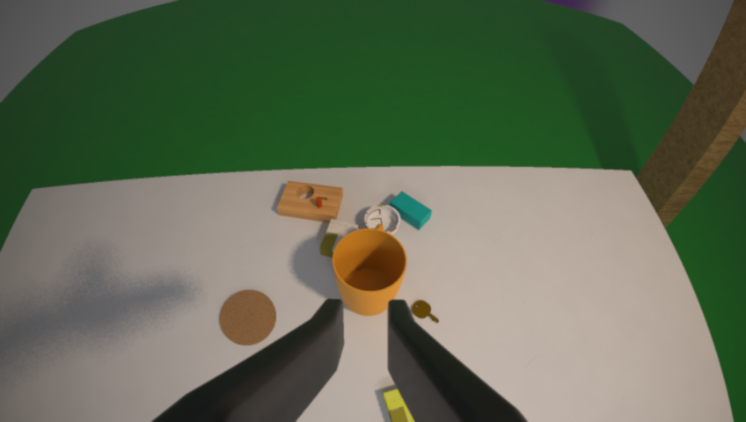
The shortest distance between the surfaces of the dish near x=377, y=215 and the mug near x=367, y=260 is 2.2 cm.
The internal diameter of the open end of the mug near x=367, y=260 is 8.9 cm.
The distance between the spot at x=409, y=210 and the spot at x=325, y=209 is 13.8 cm.
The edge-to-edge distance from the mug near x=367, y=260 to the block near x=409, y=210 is 7.4 cm.
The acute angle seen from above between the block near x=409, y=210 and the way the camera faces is 52 degrees.
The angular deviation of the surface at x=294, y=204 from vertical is 90 degrees.
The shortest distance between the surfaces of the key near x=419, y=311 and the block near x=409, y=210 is 12.6 cm.
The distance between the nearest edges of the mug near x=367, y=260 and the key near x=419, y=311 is 2.9 cm.
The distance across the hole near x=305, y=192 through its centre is 3.2 cm.
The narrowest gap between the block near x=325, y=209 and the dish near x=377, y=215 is 4.8 cm.
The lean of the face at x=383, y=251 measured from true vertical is 4 degrees.
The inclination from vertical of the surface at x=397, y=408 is 90 degrees.
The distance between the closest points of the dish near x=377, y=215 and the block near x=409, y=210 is 0.5 cm.
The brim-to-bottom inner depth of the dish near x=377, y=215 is 1.8 cm.
